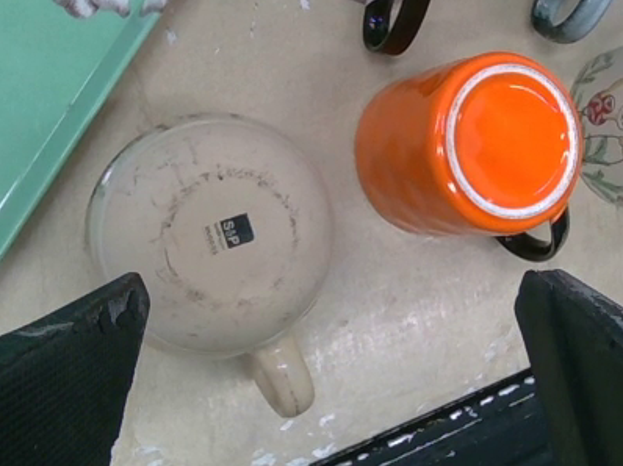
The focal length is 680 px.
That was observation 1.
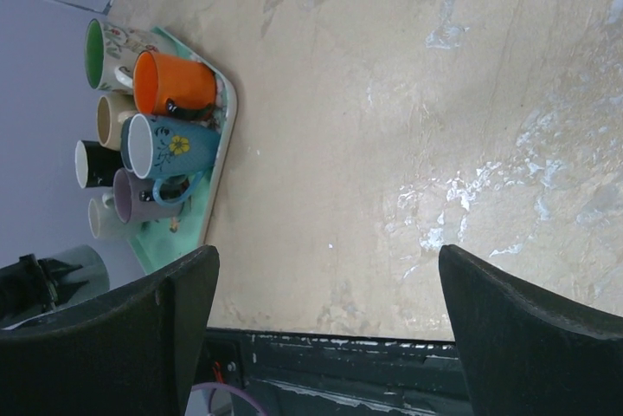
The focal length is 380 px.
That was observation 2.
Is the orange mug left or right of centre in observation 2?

Left

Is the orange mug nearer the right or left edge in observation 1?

Right

